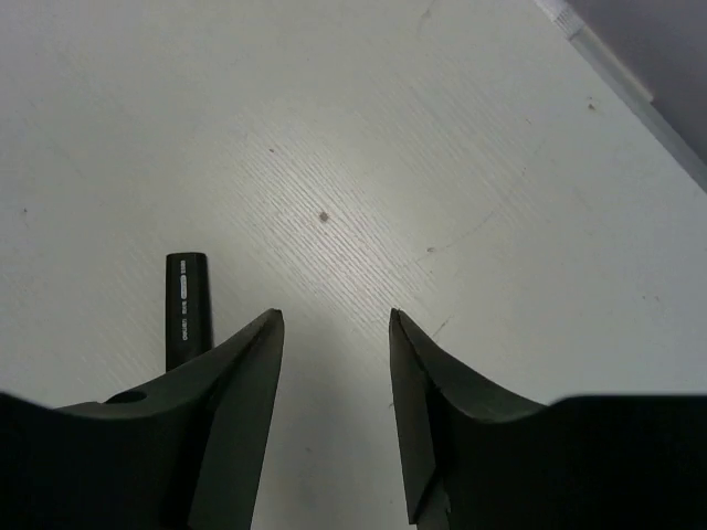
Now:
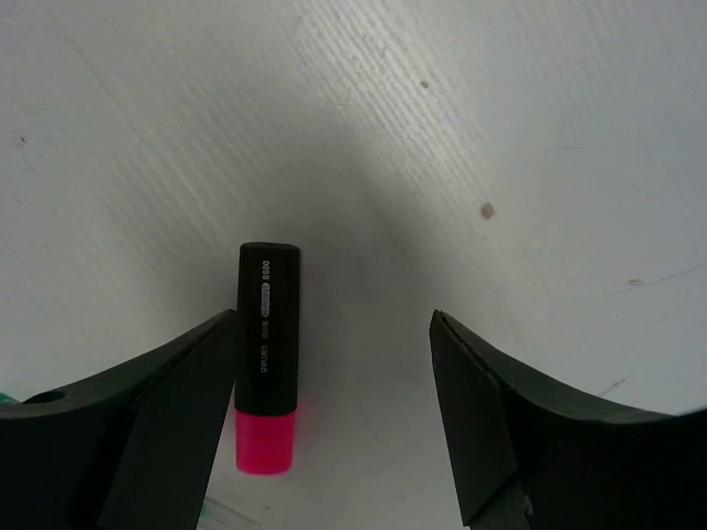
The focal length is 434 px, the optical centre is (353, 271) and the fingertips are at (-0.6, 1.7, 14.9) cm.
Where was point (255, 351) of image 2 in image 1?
[177, 324]
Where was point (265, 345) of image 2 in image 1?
[185, 318]
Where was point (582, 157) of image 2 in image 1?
[374, 177]
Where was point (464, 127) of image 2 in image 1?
[299, 170]
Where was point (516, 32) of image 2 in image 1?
[320, 117]
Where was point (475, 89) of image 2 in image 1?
[302, 149]
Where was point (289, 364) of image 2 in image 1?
[203, 333]
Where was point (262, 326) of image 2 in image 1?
[182, 305]
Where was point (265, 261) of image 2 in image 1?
[182, 260]
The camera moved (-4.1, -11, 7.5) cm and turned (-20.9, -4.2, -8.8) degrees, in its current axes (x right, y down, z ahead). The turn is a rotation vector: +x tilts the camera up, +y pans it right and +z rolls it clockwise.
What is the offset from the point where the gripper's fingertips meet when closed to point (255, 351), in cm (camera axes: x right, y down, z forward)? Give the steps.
Match in image 1: (177, 324)
Lens distortion: small
With the camera's turn undone = (177, 324) rotated by (20.9, 4.2, 8.8) degrees = (214, 139)
Disparity in y = 139 − 351 = -212 px
Pixels from centre = 139 − 271 = -132 px
Depth = (focal length × move down − pixels from centre × move ahead) ÷ disparity = (434 × (-11) − (-132) × 7.5) ÷ (-212) = (-4774 − (-990)) ÷ (-212) = -3784 ÷ (-212) = 17.8 cm
Right of the camera = (x − centre x) × depth ÷ focal length = (255 − 353) × 17.8 ÷ 434 = -4.0 cm
Down from the camera = (y − centre y) × depth ÷ focal length = (351 − 271) × 17.8 ÷ 434 = 3.3 cm
From the fingertips = (right, down, depth) − fingertips = (-4.0, 3.3, 17.8) − (-0.6, 1.7, 14.9) = (-3.4, 1.6, 2.9) cm
Between the fingers? no
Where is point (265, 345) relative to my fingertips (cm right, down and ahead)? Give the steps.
Match in image 1: (185, 318)
Lens distortion: small
With the camera's turn undone = (185, 318) rotated by (20.9, 4.2, 8.8) degrees = (222, 134)
Disparity in y = 134 − 345 = -211 px
Pixels from centre = 134 − 271 = -137 px
Depth = (focal length × move down − pixels from centre × move ahead) ÷ disparity = (434 × (-11) − (-137) × 7.5) ÷ (-211) = (-4774 − (-1027.5)) ÷ (-211) = -3746.5 ÷ (-211) = 17.8 cm
Right of the camera = (x − centre x) × depth ÷ focal length = (265 − 353) × 17.8 ÷ 434 = -3.6 cm
Down from the camera = (y − centre y) × depth ÷ focal length = (345 − 271) × 17.8 ÷ 434 = 3.0 cm
From the fingertips = (right, down, depth) − fingertips = (-3.6, 3.0, 17.8) − (-0.6, 1.7, 14.9) = (-3.0, 1.3, 2.9) cm
Between the fingers? no
